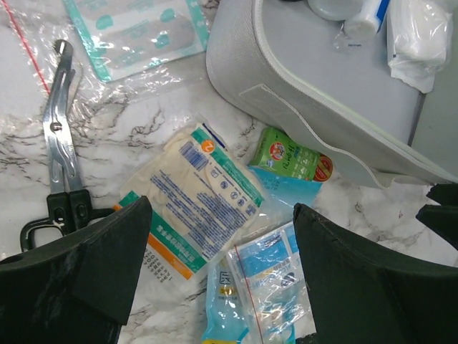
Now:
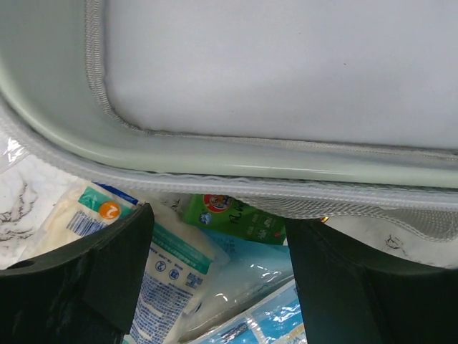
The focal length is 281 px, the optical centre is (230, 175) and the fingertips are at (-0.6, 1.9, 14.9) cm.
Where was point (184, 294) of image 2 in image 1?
[242, 218]
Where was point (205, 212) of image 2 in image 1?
[270, 159]
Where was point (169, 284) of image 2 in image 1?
[236, 208]
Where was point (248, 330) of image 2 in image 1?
[281, 241]
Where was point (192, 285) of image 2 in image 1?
[249, 213]
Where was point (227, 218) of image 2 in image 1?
[281, 164]
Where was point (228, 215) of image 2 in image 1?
[282, 163]
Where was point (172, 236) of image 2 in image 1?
[243, 177]
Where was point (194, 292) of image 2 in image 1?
[248, 218]
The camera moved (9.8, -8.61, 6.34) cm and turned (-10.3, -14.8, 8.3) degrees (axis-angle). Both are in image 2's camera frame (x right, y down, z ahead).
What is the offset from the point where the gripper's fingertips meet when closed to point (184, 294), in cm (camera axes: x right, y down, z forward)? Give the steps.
In image 1: (242, 218)
Lens distortion: small
With the camera's turn undone = (242, 218) rotated by (10.3, 14.8, -8.3) degrees = (319, 160)
Disparity in x = 319 - 184 = 135 px
Pixels from centre = 319 - 230 = 89 px
Depth = (focal length * move right - pixels from centre * move ahead) / disparity = (281 * 9.8 - 89 * 6.34) / 135 = (2753.8 - 564.26) / 135 = 2189.54 / 135 = 16.2 cm
Right of the camera = (x - centre x) * depth / focal length = (184 - 230) * 16.2 / 281 = -2.7 cm
Down from the camera = (y - centre y) * depth / focal length = (294 - 175) * 16.2 / 281 = 6.9 cm
From the fingertips = (right, down, depth) - fingertips = (-2.7, 6.9, 16.2) - (-0.6, 1.9, 14.9) = (-2.1, 5.0, 1.3) cm
Between the fingers? no
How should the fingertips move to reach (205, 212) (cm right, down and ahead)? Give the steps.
In image 1: (270, 159)
Lens distortion: small
With the camera's turn undone = (270, 159) rotated by (10.3, 14.8, -8.3) degrees = (344, 92)
Disparity in x = 344 - 205 = 139 px
Pixels from centre = 344 - 230 = 114 px
Depth = (focal length * move right - pixels from centre * move ahead) / disparity = (281 * 9.8 - 114 * 6.34) / 139 = (2753.8 - 722.76) / 139 = 2031.04 / 139 = 14.6 cm
Right of the camera = (x - centre x) * depth / focal length = (205 - 230) * 14.6 / 281 = -1.3 cm
Down from the camera = (y - centre y) * depth / focal length = (212 - 175) * 14.6 / 281 = 1.9 cm
From the fingertips = (right, down, depth) - fingertips = (-1.3, 1.9, 14.6) - (-0.6, 1.9, 14.9) = (-0.7, 0.0, -0.3) cm
Between the fingers? yes
